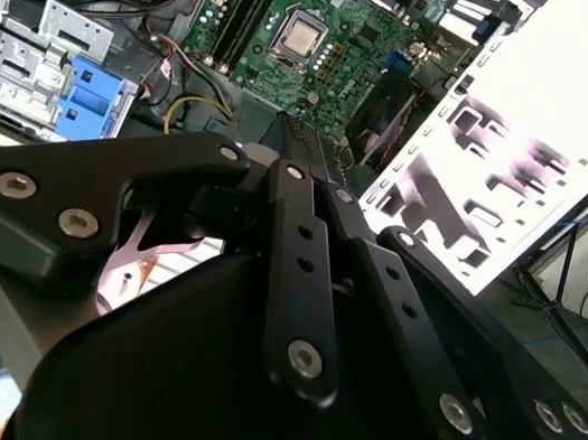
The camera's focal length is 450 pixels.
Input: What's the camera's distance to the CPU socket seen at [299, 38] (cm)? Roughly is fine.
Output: 52 centimeters
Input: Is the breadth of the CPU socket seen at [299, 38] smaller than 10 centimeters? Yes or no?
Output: yes
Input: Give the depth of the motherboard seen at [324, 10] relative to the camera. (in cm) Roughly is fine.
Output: 51 centimeters
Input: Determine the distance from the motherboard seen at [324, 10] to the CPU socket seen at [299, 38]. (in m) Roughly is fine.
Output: 0.04 meters
